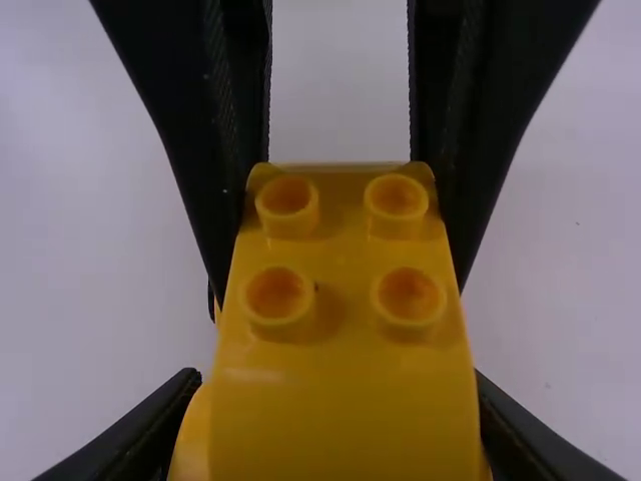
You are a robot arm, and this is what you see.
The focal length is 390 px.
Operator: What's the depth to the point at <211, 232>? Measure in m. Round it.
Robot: Approximately 0.07 meters
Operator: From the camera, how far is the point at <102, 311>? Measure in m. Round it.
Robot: Approximately 0.11 meters
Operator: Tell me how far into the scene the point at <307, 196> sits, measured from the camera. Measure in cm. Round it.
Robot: Approximately 7 centimeters
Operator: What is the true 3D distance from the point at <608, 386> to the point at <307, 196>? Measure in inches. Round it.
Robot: Approximately 4 inches
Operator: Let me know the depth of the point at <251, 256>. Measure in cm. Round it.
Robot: Approximately 6 centimeters
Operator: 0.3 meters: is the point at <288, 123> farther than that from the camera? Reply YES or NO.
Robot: NO
